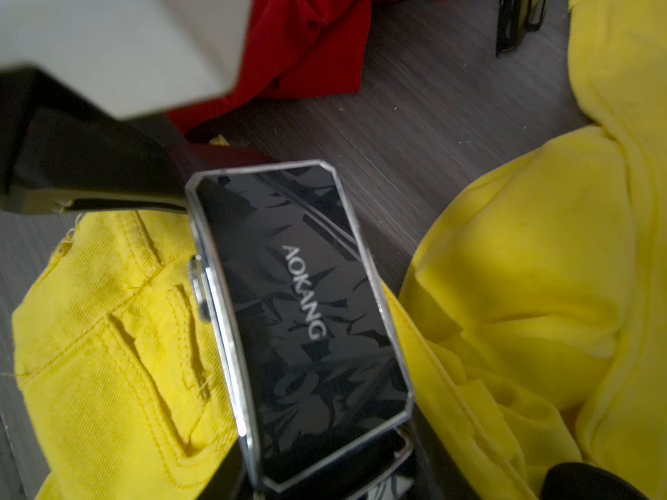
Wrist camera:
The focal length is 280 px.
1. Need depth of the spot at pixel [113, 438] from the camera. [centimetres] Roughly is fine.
Approximately 14 centimetres.
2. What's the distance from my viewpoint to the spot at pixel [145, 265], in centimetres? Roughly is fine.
Approximately 15 centimetres.
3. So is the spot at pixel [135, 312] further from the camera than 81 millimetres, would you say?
Yes.
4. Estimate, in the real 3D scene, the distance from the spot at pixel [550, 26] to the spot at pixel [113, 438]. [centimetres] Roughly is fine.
Approximately 36 centimetres.
